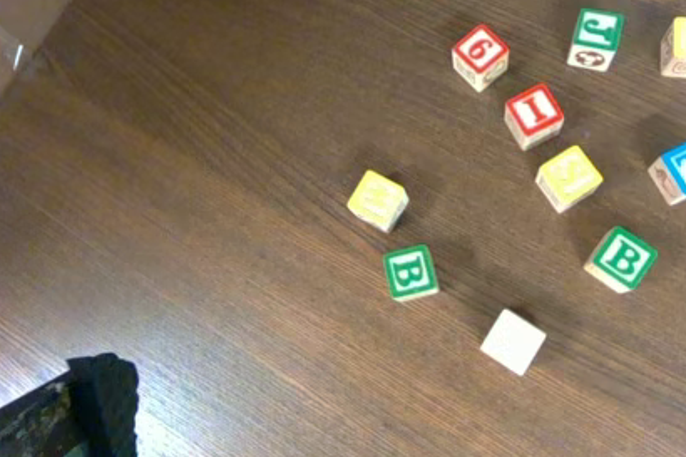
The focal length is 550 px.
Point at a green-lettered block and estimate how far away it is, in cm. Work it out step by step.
Location: (409, 263)
Endpoints: (404, 250), (416, 297)
Size in the image = √((416 - 404)² + (297 - 250)²) = 49 px
True size ≈ 3.1 cm
Distance from the camera = focal length · true size / size in the image = 550 · 3.1 / 49 = 34.8 cm
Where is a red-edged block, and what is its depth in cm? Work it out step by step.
Location: (531, 111)
Endpoints: (508, 128), (558, 104)
Size in the image = √((558 - 508)² + (128 - 104)²) = 55 px
True size ≈ 3.7 cm
Distance from the camera = focal length · true size / size in the image = 550 · 3.7 / 55 = 37.0 cm
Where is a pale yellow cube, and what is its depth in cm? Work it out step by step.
Location: (568, 174)
Endpoints: (544, 194), (591, 162)
Size in the image = √((591 - 544)² + (194 - 162)²) = 57 px
True size ≈ 3.7 cm
Distance from the camera = focal length · true size / size in the image = 550 · 3.7 / 57 = 35.7 cm
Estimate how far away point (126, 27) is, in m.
0.48
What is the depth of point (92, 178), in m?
0.45
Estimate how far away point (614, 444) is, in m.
0.34
